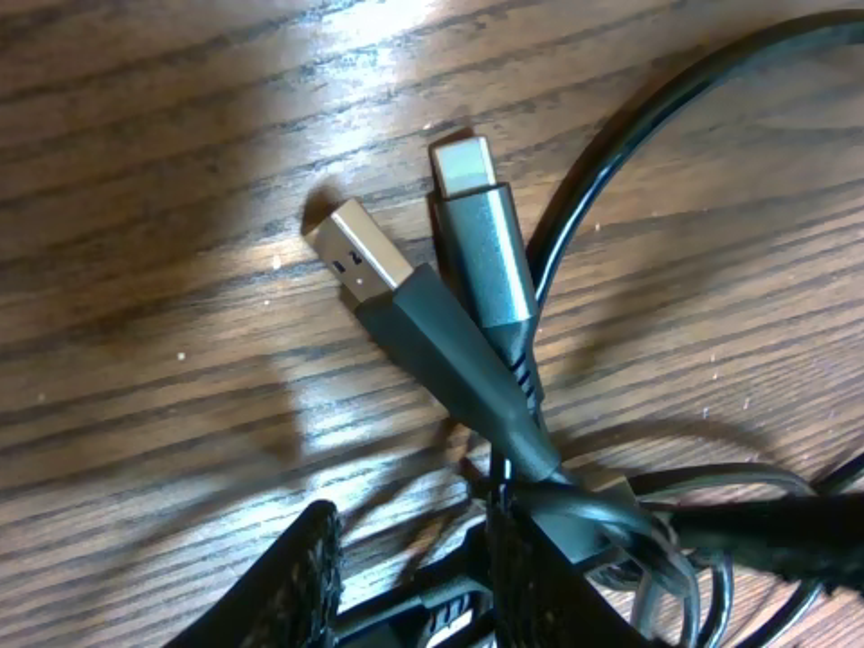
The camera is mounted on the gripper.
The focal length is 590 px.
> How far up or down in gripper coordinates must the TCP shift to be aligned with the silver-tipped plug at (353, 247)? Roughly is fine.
2 inches up
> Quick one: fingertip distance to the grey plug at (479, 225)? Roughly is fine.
Approx. 2 inches
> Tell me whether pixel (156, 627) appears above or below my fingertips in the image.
Below
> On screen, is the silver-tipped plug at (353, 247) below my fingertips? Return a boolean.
False
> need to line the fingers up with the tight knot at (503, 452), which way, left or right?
Right
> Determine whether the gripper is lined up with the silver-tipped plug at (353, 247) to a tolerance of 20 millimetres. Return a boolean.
False
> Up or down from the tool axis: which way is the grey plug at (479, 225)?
Up
